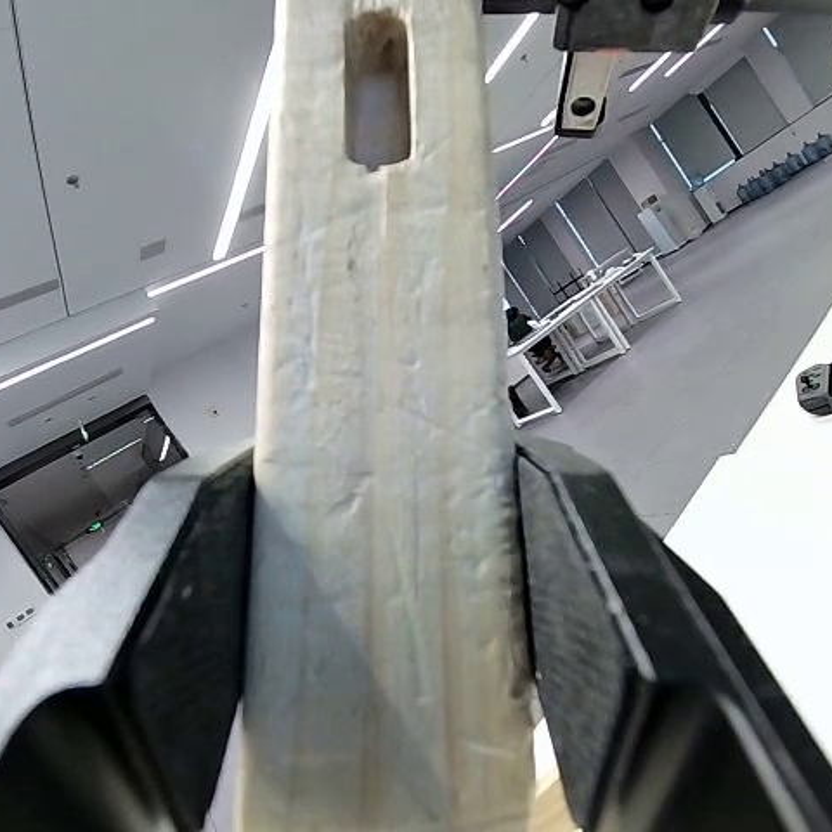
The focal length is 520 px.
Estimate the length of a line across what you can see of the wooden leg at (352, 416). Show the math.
Actual span: about 3.7 cm
Endpoints: (259, 416), (507, 416)
Span in the image = 507 - 259 = 248 px
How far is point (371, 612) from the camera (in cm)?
7.1
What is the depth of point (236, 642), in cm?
7.0
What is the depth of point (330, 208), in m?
0.084
